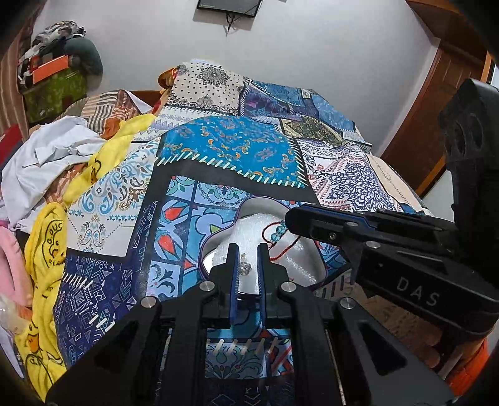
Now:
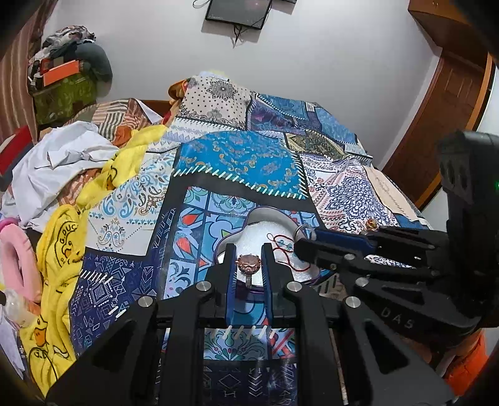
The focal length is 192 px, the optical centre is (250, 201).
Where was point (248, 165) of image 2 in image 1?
[240, 151]
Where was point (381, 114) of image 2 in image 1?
[378, 102]
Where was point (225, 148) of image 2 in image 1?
[214, 133]
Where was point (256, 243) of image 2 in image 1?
[250, 240]
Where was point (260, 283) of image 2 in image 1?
[256, 289]
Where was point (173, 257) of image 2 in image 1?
[154, 259]
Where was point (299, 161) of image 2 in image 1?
[297, 147]
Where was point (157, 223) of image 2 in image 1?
[138, 218]
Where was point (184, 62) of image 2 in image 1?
[175, 52]
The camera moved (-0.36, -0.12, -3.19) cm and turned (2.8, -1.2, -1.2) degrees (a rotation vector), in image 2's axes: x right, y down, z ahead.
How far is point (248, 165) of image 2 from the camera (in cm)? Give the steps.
Match in image 1: (240, 151)
Lens distortion: small
Without the rotation = (240, 151) rotated by (-2.8, 1.2, 1.2) degrees = (245, 161)
Parallax in y = 161 - 165 = -4 px, too small to triangulate
Depth by eye ~ 32.1 cm
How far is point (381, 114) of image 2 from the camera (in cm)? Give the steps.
Match in image 1: (378, 102)
Lens distortion: too large to triangulate
Depth by eye ~ 150.7 cm
